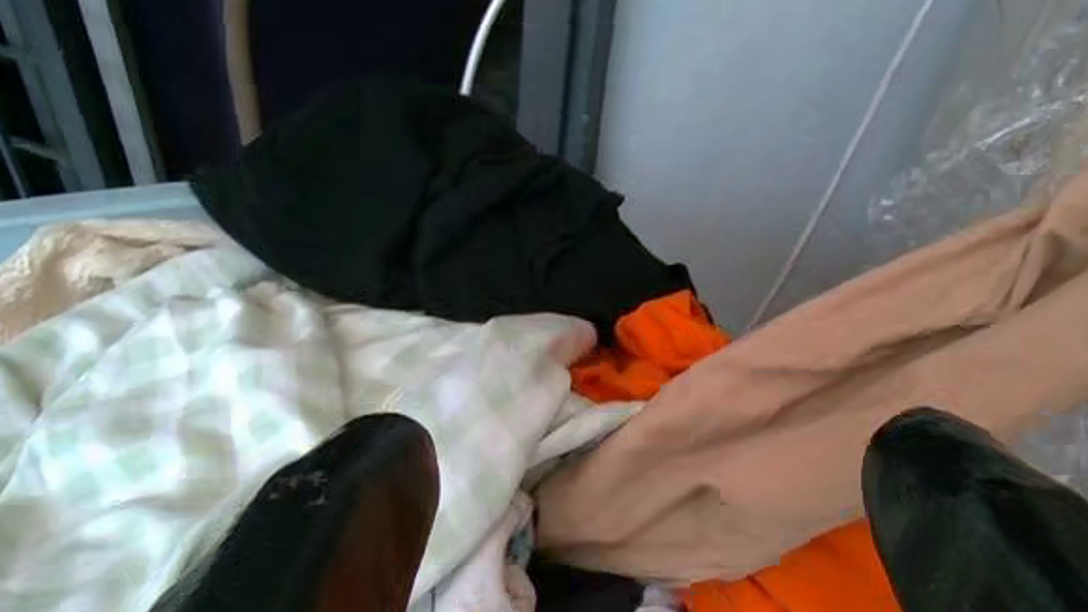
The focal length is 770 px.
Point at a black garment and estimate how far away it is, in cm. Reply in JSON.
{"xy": [394, 198], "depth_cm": 37.6}
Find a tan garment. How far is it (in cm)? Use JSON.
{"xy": [1006, 321], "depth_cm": 22.1}
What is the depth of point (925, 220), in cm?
27.3
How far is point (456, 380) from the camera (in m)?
0.299
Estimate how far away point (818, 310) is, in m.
0.243
